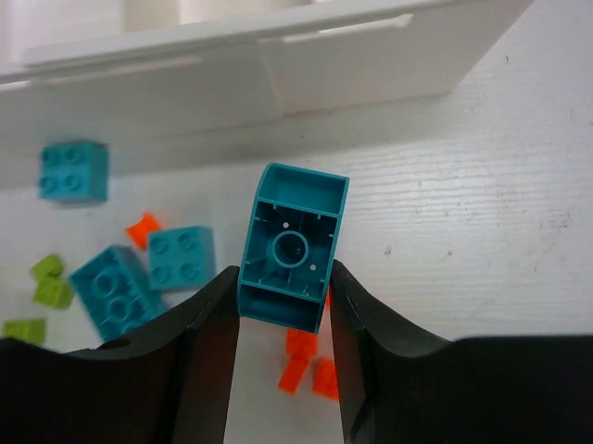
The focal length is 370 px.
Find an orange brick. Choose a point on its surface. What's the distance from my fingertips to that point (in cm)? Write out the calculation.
Where the fingertips would meet: at (285, 272), depth ≈ 14.9 cm
Orange brick: at (293, 375), depth ≈ 18.5 cm
Ahead = object depth - fingertip depth = 18.5 - 14.9 = 3.6 cm
Right of the fingertips ≈ 0.3 cm
Down from the fingertips ≈ 5.7 cm
Straight-line distance = √(ahead² + right² + down²) = √(3.6² + 0.3² + 5.7²) = 6.7 cm
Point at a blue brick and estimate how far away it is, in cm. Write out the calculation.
Position in the image: (75, 168)
Edges: (73, 143), (73, 201)
Apparent size = 201 - 143 = 58 px
Real size ≈ 3.3 cm
Depth = focal length · real size / apparent size = 370 · 3.3 / 58 = 21.1 cm
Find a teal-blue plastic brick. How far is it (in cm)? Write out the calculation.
Position in the image: (284, 219)
Edges: (275, 323), (306, 169)
Apparent size = √((306 - 275)² + (323 - 169)²) = 157 px
Real size ≈ 5.7 cm
Depth = focal length · real size / apparent size = 370 · 5.7 / 157 = 13.4 cm
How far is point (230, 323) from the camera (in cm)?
11.4
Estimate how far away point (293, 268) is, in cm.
13.2
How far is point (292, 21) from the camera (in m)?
0.125
